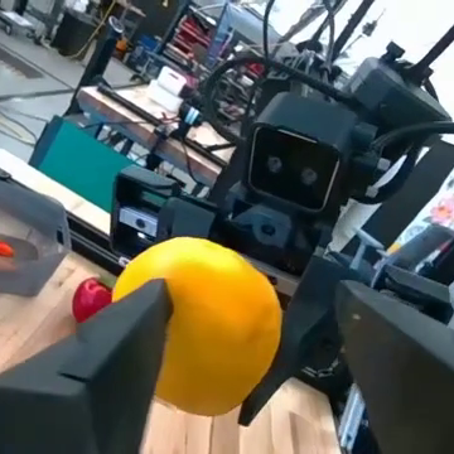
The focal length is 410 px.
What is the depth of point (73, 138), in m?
1.570
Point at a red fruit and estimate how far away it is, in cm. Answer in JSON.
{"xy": [92, 295], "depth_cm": 52.4}
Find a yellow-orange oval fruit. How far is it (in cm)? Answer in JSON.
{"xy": [223, 329], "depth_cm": 11.1}
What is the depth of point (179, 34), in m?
3.899
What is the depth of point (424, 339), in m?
0.070
